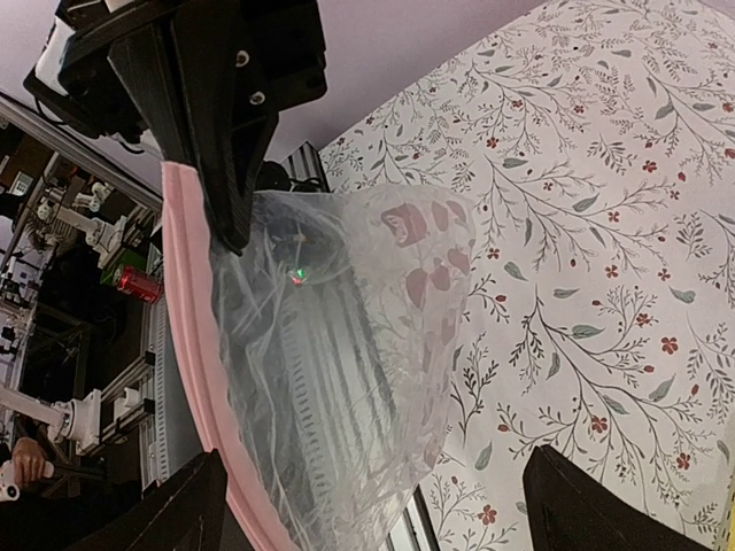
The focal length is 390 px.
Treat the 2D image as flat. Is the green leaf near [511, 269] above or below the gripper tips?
The green leaf near [511, 269] appears above the gripper tips in the 2D image.
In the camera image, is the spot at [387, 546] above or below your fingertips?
In the camera image, the spot at [387, 546] is below the fingertips.
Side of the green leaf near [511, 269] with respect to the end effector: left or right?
Right, I think.
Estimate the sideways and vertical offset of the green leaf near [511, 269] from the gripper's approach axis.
The gripper should go 6.0 inches right and 3.1 inches down.
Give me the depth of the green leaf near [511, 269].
It's roughly 15.7 inches from the lens.
